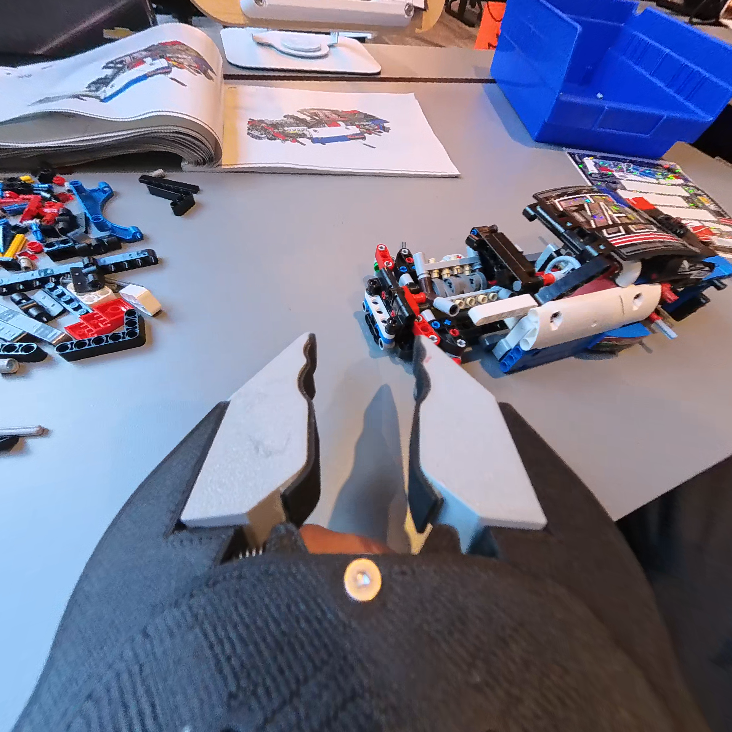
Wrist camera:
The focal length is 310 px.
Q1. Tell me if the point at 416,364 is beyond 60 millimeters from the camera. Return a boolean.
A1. true

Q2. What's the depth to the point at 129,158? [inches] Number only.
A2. 10.8

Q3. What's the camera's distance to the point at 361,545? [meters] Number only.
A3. 0.137

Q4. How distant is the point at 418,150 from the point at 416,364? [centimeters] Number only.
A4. 33.2

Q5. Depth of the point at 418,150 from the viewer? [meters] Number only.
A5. 0.346

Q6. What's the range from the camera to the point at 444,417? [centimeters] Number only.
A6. 8.7

